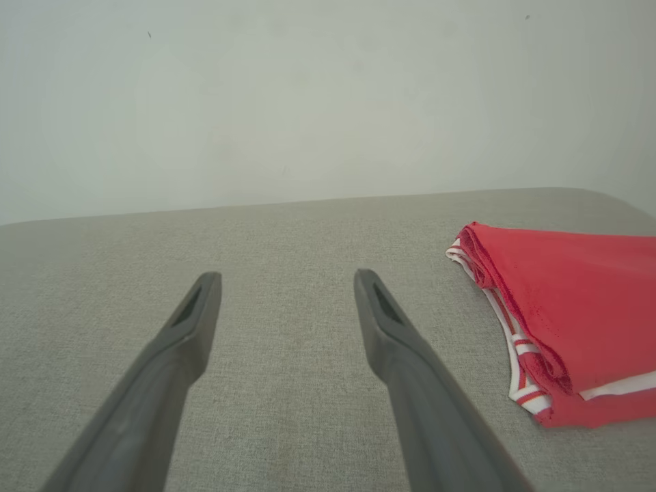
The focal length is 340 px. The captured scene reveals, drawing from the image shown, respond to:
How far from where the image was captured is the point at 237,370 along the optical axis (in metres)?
0.223

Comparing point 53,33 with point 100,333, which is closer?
point 100,333

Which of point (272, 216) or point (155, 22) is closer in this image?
point (272, 216)

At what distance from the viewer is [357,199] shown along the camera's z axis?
1.542 feet

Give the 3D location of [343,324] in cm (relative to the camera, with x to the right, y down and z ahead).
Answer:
(1.1, 5.9, 25.1)

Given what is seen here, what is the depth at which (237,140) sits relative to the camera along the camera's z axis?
1.957 feet

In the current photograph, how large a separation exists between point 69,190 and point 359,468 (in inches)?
30.51

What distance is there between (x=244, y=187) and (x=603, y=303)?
555mm

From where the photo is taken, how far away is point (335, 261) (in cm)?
32.3

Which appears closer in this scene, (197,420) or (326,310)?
(197,420)

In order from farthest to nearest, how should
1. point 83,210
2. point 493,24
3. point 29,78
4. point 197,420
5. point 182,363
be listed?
point 83,210
point 29,78
point 493,24
point 197,420
point 182,363

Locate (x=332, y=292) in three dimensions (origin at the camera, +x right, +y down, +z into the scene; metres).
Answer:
(0.003, 0.039, 0.284)

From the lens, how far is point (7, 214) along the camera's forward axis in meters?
0.695

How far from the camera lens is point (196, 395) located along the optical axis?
208 mm

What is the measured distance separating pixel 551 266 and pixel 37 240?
589 mm

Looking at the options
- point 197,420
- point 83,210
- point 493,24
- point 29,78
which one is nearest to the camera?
point 197,420

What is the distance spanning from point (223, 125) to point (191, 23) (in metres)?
0.150

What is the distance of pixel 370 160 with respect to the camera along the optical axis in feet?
1.979

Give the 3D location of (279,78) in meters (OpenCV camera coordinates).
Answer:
(-0.079, -0.266, 0.547)

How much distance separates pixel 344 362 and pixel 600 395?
0.145 meters

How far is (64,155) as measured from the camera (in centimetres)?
62.2

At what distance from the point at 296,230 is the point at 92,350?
0.230 meters

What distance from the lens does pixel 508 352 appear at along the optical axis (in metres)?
0.226
